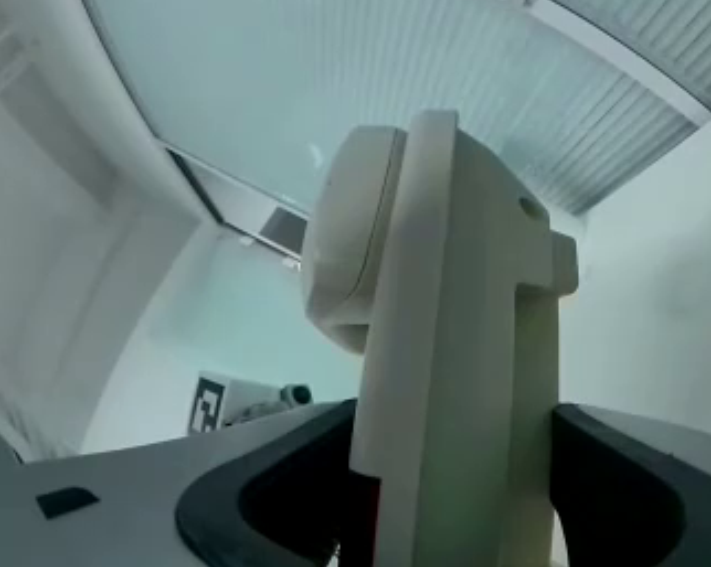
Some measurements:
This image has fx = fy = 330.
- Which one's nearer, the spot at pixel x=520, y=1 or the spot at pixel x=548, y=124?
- The spot at pixel x=520, y=1
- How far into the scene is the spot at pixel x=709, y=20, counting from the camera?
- 17.9 centimetres
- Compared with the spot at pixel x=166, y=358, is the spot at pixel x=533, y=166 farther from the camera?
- Nope
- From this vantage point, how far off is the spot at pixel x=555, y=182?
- 58.7 centimetres
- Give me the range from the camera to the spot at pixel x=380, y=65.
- 55.6 centimetres
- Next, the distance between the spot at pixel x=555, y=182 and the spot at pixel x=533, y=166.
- 6.2 centimetres
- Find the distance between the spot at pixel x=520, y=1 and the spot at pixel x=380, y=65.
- 31.1 centimetres
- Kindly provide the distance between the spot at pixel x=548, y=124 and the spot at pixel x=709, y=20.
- 31.5 centimetres
